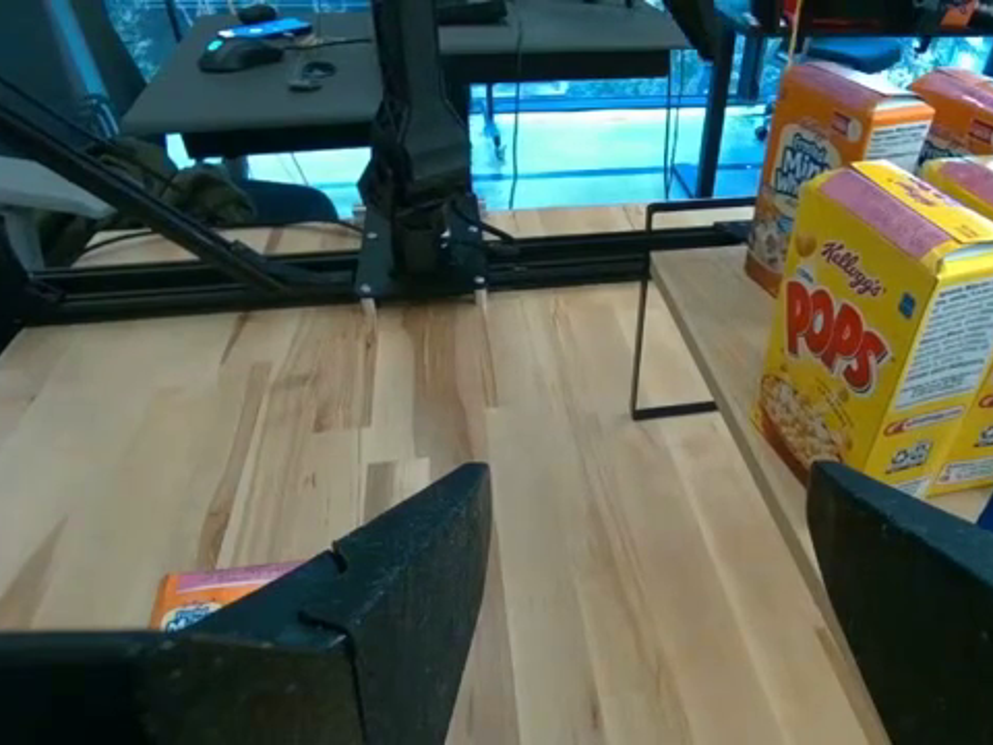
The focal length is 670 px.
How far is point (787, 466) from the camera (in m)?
0.297
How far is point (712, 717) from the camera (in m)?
0.358
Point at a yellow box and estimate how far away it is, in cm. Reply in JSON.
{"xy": [905, 270], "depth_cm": 21.0}
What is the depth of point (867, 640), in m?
0.087
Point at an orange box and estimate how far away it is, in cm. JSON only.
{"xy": [991, 116], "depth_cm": 32.2}
